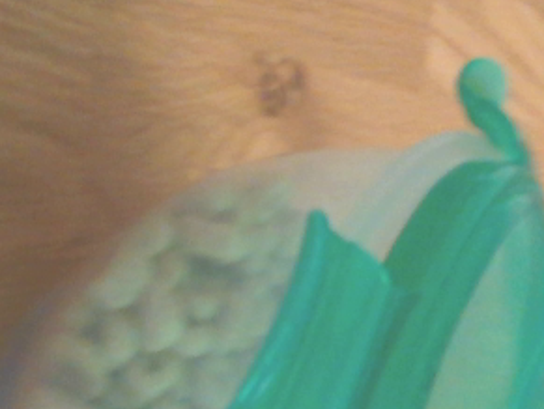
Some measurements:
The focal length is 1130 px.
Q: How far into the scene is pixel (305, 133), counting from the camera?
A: 31.4 cm.
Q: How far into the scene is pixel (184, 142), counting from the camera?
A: 25.9 cm.
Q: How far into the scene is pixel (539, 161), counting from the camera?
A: 54.9 cm.
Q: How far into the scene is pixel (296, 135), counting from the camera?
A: 30.8 cm.
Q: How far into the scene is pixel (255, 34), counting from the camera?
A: 28.0 cm.
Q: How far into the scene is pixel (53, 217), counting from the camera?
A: 22.1 cm.
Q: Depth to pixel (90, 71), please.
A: 22.4 cm.
